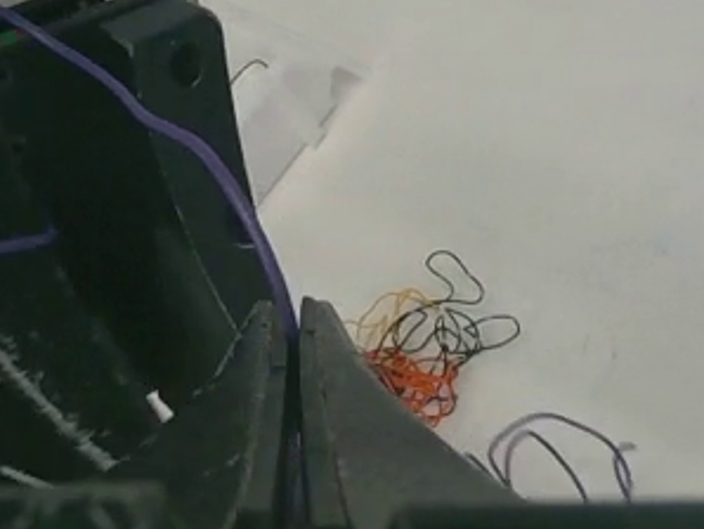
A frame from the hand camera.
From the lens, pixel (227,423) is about 9.3 cm away.
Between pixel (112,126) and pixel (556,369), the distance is 40.5 cm.
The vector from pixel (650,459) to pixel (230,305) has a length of 37.2 cm.
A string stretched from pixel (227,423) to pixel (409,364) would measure 46.5 cm.
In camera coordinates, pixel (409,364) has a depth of 55.3 cm.
